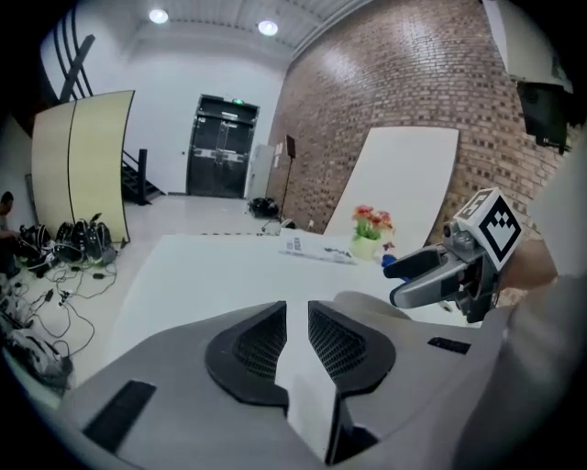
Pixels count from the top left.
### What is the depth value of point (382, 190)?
approximately 1038 mm

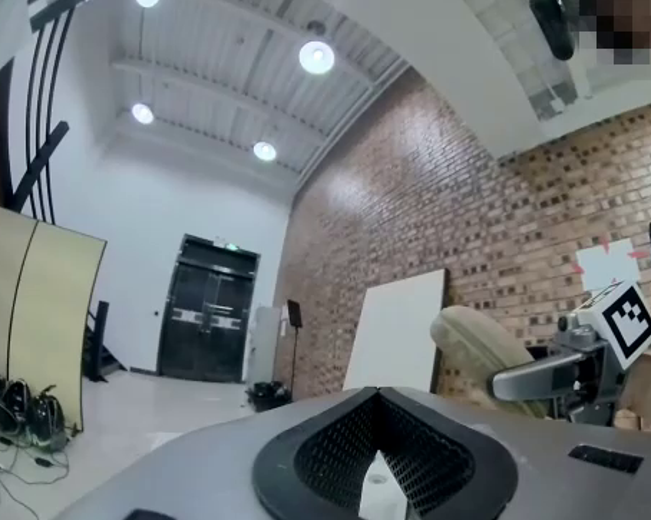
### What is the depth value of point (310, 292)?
approximately 3498 mm

